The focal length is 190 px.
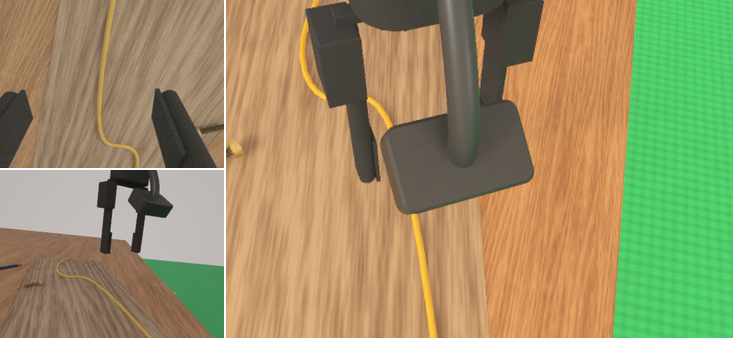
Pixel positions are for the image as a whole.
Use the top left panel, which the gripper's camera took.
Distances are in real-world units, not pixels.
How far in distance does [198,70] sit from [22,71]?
0.632ft

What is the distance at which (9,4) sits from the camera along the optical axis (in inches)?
6.70

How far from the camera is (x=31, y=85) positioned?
21.6cm

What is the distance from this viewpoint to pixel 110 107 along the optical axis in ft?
0.764

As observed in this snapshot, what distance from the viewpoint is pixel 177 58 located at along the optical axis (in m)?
0.199

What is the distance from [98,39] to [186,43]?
8.9 cm

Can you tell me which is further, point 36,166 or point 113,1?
point 36,166

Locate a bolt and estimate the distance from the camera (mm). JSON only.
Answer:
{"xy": [210, 129], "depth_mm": 242}

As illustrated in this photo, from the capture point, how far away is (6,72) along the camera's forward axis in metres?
0.207

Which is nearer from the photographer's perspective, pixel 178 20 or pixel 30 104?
pixel 178 20

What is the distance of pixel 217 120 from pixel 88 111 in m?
0.168

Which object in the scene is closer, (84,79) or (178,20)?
(178,20)

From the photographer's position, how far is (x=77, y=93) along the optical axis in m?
0.221

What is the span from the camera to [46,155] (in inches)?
11.00

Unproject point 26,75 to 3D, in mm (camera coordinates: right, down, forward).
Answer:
(-94, -9, 209)

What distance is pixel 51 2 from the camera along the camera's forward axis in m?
0.170

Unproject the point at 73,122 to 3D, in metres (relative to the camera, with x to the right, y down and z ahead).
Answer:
(-0.050, 0.050, 0.245)

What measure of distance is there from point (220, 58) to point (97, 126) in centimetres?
16.6
